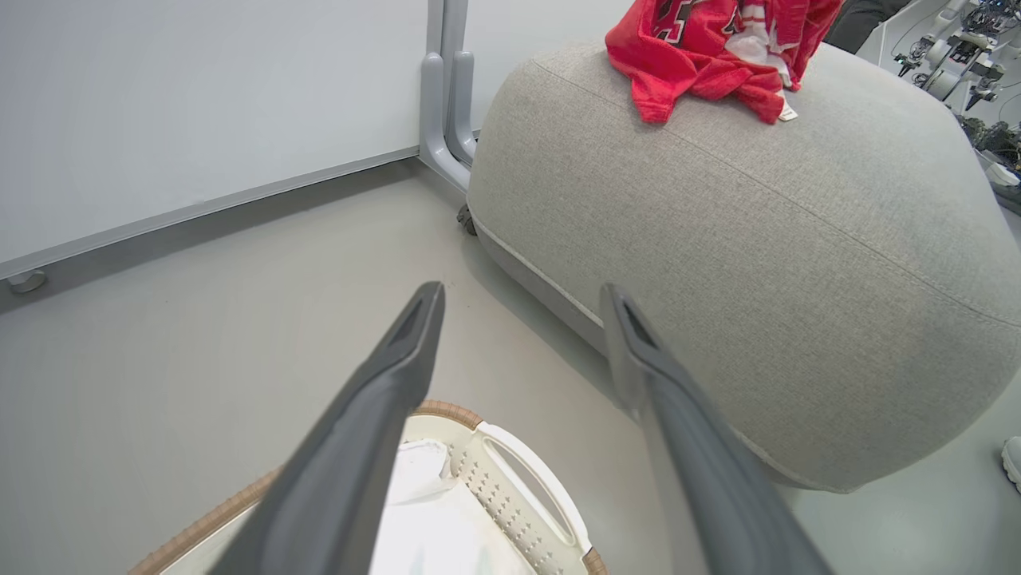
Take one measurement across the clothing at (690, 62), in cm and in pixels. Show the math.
True size ≈ 18.7 cm
Edges: (610, 62), (808, 62)
Size in the image = 808 - 610 = 198 px
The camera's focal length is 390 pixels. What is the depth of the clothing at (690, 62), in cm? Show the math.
Depth = focal length × true size / size in the image = 390 × 18.7 / 198 = 36.8 cm
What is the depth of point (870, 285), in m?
0.28
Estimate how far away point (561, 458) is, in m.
0.45
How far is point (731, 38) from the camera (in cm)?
34.7
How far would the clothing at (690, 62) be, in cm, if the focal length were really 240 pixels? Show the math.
Depth = focal length × true size / size in the image = 240 × 18.7 / 198 = 22.7 cm
